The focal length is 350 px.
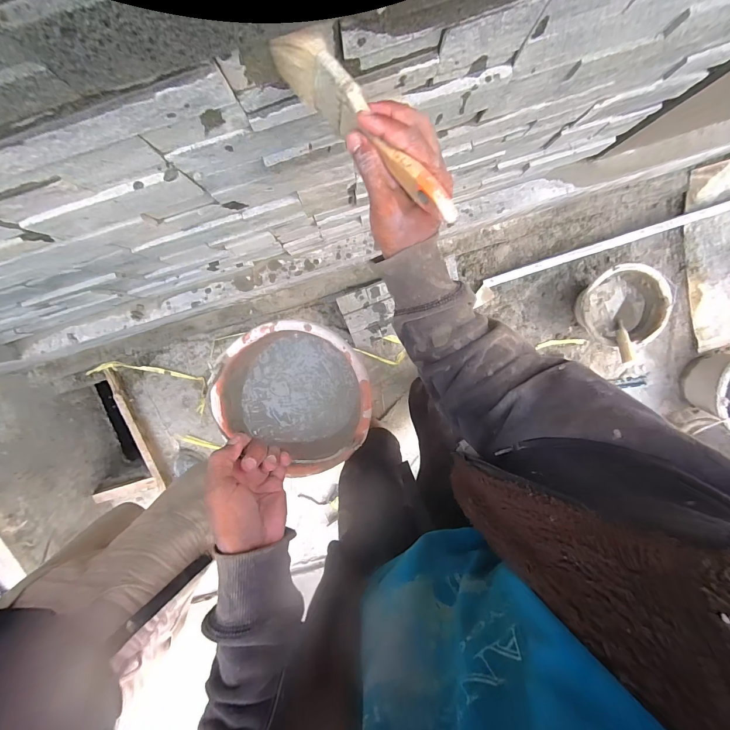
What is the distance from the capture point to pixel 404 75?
342mm

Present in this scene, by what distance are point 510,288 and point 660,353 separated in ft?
1.869

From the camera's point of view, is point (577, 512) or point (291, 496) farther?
point (291, 496)

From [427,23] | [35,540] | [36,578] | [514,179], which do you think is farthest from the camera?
[35,540]

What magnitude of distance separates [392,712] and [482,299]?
1.083 meters

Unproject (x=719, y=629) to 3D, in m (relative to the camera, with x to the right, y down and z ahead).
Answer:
(0.140, 0.105, 0.136)

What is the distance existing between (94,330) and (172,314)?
203 mm

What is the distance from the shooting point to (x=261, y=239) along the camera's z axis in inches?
29.17

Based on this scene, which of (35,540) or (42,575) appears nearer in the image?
(42,575)

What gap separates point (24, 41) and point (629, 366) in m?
1.522

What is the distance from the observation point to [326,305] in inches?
46.07

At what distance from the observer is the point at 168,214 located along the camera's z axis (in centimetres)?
50.6

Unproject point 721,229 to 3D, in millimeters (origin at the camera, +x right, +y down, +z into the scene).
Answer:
(1144, -436, 1107)

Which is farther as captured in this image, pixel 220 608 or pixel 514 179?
pixel 514 179

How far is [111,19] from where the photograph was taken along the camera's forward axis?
203mm

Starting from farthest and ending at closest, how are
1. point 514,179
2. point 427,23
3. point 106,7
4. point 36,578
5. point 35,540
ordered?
point 35,540 > point 514,179 > point 36,578 > point 427,23 > point 106,7

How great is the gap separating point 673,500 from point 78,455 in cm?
154.5

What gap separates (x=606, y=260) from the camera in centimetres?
115.5

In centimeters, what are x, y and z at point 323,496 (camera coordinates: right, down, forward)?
(-15.6, 49.4, 129.2)

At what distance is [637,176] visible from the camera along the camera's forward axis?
3.147 ft

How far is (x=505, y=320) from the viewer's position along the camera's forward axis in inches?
46.76

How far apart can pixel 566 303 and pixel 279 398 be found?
105.4cm

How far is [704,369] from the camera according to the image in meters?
1.218
